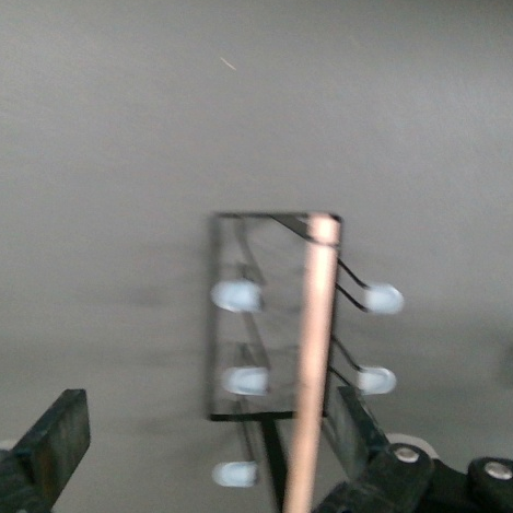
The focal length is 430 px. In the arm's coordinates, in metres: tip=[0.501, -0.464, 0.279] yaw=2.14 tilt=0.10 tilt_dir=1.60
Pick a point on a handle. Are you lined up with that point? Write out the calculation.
Handle: pixel (313, 361)
Going straight down, the gripper lands at: (206, 277)
Gap right in the image ~ 0.063 m
Gap up in the image ~ -0.017 m
Image right, in the arm's axes = (cos(yaw), sin(yaw)) = (cos(2.14), sin(2.14)) = (-0.539, 0.842)
Image up, in the arm's axes = (-sin(yaw), cos(yaw)) = (-0.842, -0.539)
Move = gap right * image right + gap up * image up = 0.063 * (-0.539, 0.842) + (-0.017) * (-0.842, -0.539) = (-0.020, 0.062) m
New position = tip + move = (0.501, -0.464) + (-0.020, 0.062) = (0.481, -0.402) m
Length of the move = sqrt((-0.020)**2 + 0.062**2) = 0.065 m
Lined up (within 0.02 m)? 0.065 >= 0.02, so no
